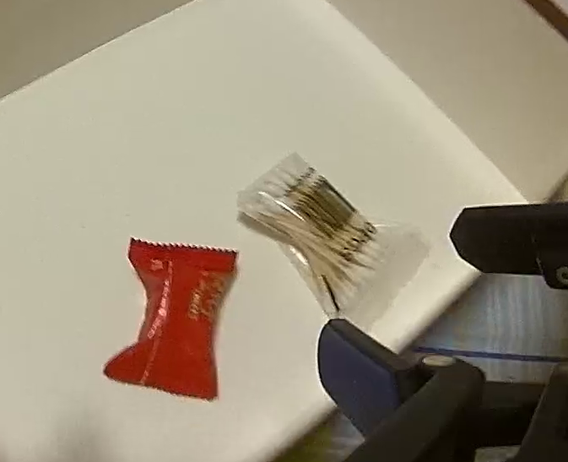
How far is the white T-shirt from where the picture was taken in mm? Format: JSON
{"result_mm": null}
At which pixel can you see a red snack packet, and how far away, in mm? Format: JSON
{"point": [175, 317], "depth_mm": 282}
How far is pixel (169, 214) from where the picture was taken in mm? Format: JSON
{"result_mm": 319}
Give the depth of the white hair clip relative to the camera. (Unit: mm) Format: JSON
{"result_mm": null}
